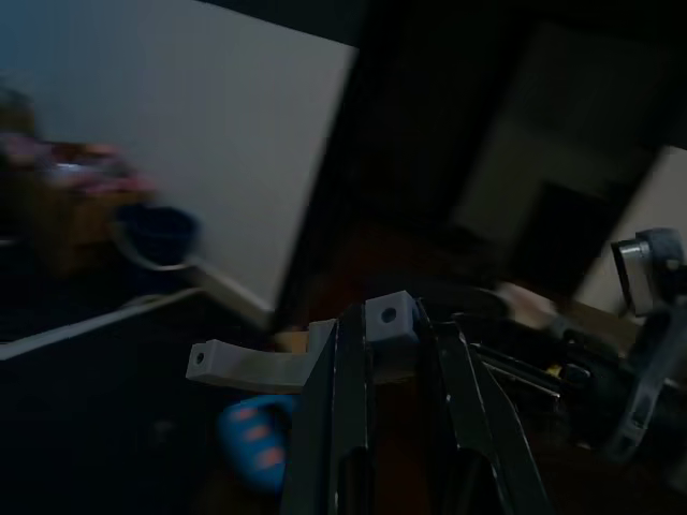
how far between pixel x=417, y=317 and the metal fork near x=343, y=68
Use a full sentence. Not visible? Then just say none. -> none
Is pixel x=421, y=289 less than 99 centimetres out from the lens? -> Yes.
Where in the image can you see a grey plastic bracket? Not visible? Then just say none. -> x=269, y=364
